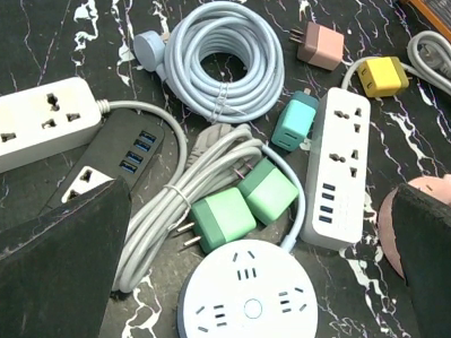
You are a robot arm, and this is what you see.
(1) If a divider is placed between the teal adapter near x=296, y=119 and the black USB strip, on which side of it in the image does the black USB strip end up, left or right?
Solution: left
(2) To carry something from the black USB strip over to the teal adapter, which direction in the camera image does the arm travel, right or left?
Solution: right
